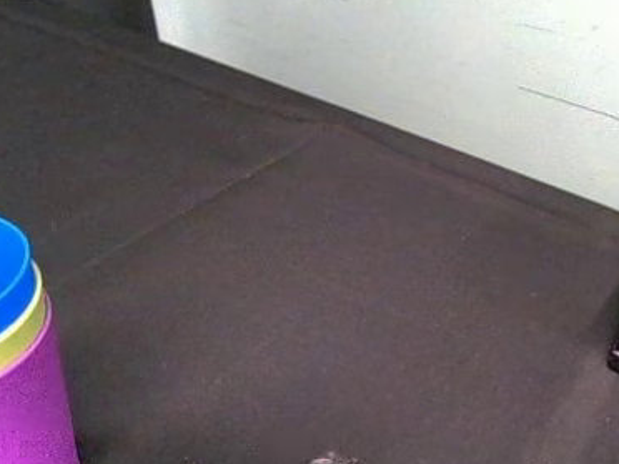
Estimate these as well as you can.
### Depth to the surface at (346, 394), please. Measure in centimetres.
approx. 29.4 centimetres

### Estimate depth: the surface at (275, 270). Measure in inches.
approx. 14.6 inches

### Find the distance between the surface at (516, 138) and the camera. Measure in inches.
approx. 29.0 inches

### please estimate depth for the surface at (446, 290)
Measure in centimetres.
approx. 35.5 centimetres

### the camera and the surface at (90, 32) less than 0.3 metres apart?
nope

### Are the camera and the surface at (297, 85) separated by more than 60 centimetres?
yep

